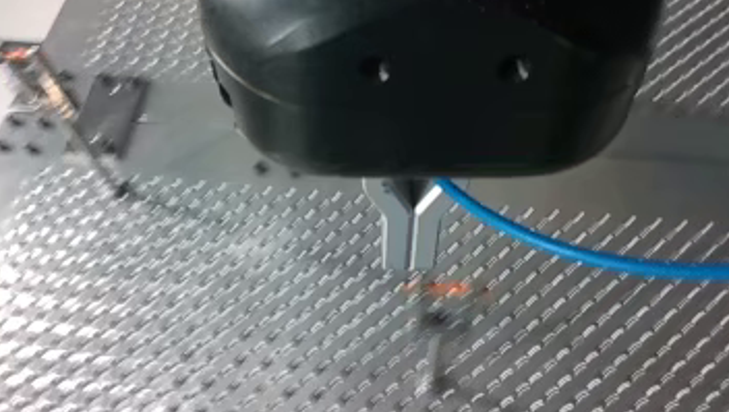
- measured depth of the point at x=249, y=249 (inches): 20.1
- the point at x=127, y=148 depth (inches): 22.6
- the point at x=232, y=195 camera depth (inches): 21.3
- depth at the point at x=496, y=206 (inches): 20.8
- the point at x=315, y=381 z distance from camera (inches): 17.7
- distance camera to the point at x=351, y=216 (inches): 20.7
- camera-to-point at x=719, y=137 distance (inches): 21.8
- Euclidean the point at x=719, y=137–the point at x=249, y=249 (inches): 16.4
